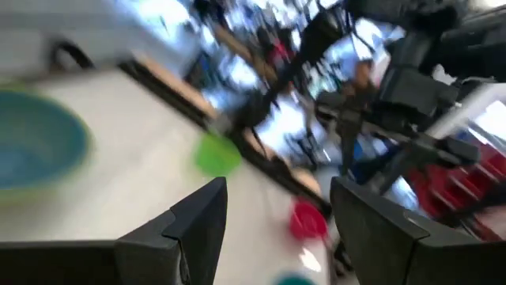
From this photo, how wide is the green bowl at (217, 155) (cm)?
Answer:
I'd estimate 12.8 centimeters.
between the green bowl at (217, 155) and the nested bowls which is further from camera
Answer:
The more distant is the green bowl.
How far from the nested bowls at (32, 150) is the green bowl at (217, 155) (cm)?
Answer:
About 37.6 centimeters.
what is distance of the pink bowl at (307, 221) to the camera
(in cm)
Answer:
Its depth is about 68.0 centimeters.
